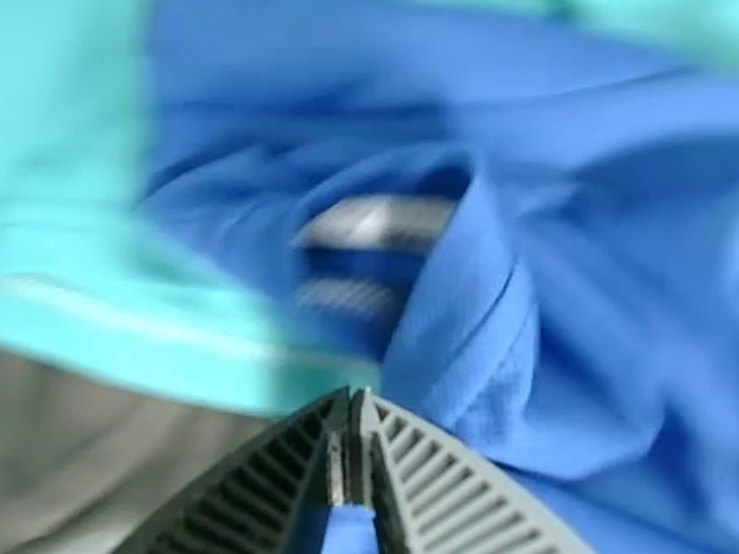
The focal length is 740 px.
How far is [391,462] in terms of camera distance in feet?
0.350

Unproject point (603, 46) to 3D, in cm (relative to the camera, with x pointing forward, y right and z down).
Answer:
(17.3, 5.4, -5.3)

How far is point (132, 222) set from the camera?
0.177m

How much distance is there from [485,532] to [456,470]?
0.013m

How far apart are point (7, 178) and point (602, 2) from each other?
0.492ft

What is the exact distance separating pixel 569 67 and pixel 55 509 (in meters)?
0.163

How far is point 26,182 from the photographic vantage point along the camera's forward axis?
0.174 m

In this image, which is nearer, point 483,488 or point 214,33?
point 483,488

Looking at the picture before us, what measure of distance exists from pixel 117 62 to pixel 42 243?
4.6 centimetres

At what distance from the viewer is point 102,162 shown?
17.7cm

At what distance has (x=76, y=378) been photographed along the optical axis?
0.609 ft

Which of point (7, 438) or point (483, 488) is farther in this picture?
point (7, 438)

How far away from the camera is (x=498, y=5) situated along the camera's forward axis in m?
0.184

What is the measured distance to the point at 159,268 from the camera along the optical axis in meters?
0.180

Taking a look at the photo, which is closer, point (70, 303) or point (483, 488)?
point (483, 488)

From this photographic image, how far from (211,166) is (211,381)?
0.056 meters

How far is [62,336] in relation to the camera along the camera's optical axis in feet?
0.601

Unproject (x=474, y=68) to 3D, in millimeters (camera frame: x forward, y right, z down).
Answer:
(168, 24, -47)

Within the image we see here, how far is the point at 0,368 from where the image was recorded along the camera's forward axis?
184mm

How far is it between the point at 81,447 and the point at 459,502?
121 mm

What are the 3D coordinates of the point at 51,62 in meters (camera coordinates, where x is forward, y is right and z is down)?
(0.175, -0.074, -0.050)
